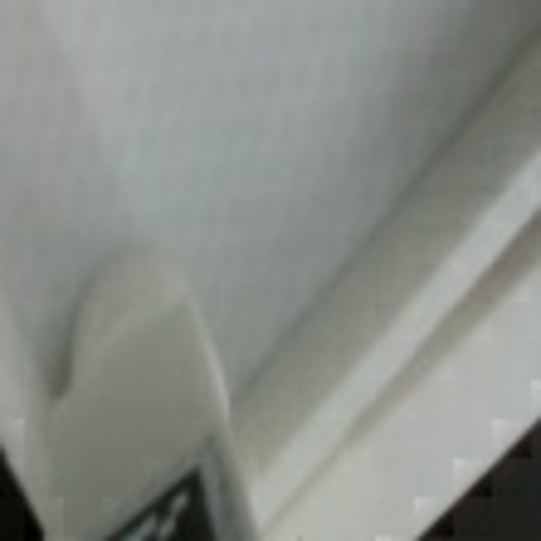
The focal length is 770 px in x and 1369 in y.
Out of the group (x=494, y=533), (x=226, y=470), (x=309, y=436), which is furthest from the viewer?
(x=494, y=533)

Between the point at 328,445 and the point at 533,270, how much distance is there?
0.049 metres

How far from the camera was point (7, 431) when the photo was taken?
0.484ft

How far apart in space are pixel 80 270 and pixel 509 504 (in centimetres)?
12.5

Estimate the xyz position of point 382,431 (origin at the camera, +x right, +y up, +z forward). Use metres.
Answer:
(0.025, -0.020, 0.173)

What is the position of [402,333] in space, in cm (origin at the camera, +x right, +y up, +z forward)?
(2.8, -0.8, 17.2)

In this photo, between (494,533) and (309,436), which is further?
(494,533)

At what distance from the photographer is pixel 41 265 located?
0.559 ft

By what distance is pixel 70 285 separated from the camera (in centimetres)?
17.3

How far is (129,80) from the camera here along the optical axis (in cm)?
16.9

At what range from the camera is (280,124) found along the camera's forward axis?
0.593 ft

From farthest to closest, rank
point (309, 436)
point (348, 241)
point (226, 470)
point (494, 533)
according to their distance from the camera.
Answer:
1. point (494, 533)
2. point (348, 241)
3. point (309, 436)
4. point (226, 470)

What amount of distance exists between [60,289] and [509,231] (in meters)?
0.099

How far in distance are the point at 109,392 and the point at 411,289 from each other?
7.9 cm

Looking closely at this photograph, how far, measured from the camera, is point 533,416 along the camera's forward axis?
18.2cm

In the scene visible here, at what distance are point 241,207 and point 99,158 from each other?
34 millimetres

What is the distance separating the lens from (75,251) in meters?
0.172

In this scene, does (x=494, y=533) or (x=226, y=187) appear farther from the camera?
(x=494, y=533)

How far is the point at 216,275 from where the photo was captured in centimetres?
18.3

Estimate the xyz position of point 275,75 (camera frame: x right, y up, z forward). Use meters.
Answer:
(0.001, 0.025, 0.179)

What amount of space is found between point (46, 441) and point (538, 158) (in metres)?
0.111

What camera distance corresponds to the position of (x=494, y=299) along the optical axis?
17.5 cm

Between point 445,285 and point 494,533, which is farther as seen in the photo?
point 494,533
